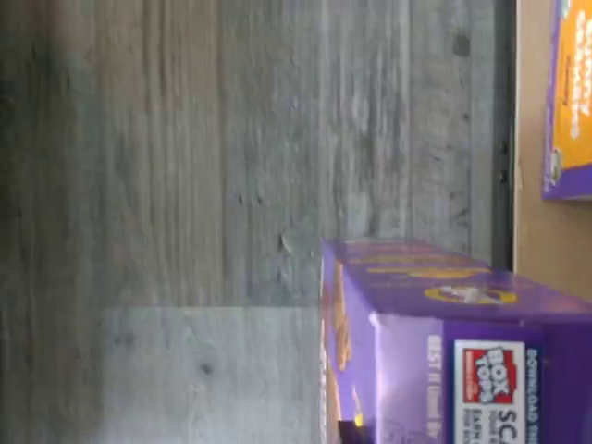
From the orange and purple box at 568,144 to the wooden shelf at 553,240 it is 7.4 centimeters.
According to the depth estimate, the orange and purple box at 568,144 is 33.2 centimeters from the camera.
